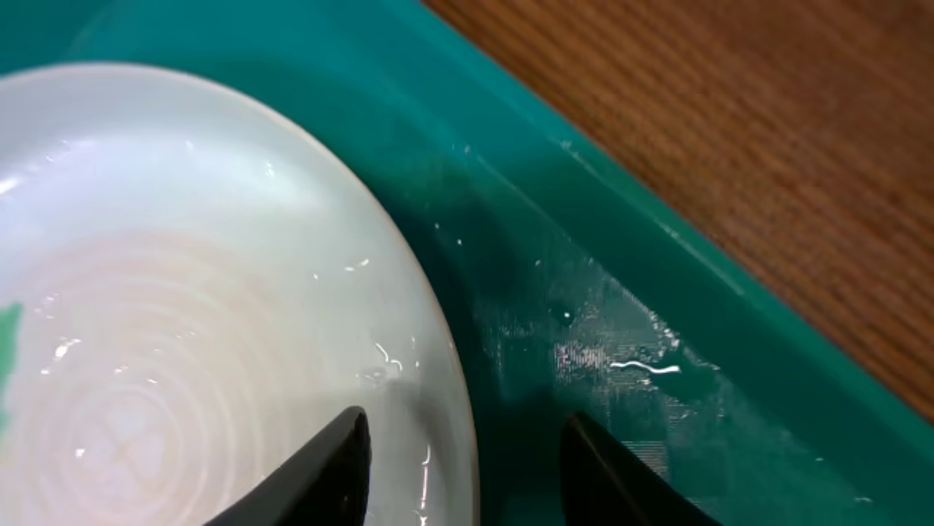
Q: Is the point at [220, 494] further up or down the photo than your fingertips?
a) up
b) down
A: b)
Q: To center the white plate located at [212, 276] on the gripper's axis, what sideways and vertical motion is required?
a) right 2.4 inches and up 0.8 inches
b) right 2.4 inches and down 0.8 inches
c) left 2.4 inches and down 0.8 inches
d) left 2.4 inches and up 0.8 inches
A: d)
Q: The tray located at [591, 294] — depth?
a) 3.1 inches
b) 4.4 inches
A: b)
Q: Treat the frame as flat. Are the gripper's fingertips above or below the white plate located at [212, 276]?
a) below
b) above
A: a)
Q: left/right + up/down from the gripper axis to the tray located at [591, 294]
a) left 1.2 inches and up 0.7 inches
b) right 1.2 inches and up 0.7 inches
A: b)
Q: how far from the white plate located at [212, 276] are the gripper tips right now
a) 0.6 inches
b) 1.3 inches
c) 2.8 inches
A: c)
